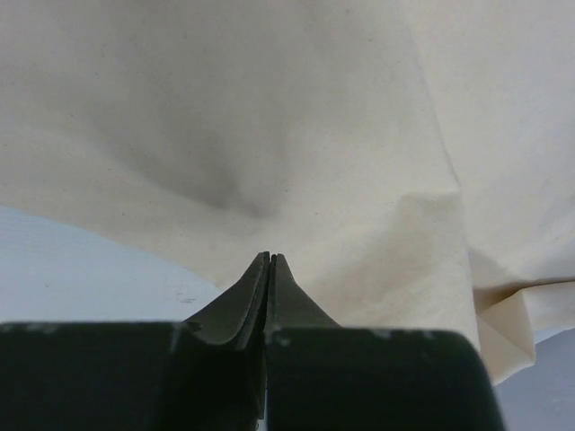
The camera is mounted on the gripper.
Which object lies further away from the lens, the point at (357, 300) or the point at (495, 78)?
the point at (357, 300)
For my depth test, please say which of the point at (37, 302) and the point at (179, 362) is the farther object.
the point at (37, 302)
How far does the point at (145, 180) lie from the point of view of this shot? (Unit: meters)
0.152 metres
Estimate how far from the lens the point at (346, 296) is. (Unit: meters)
0.244 metres
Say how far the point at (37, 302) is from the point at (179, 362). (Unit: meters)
0.213 metres
